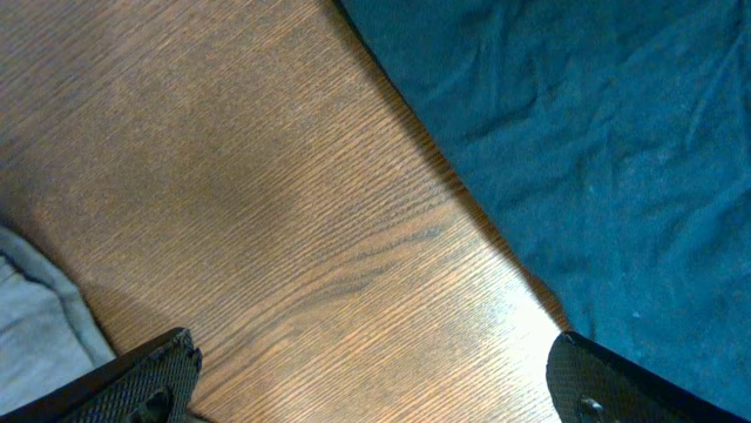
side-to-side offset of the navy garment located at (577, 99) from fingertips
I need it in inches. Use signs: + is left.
-4
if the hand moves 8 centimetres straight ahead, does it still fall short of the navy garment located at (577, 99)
Yes
